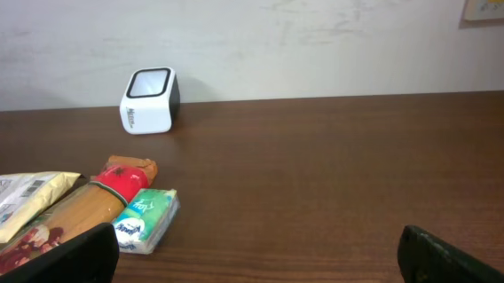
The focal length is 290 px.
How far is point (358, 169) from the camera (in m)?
0.399
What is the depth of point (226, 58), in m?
0.598
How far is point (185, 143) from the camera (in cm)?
49.7
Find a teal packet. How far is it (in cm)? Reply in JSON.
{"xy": [141, 224], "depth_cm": 29.9}
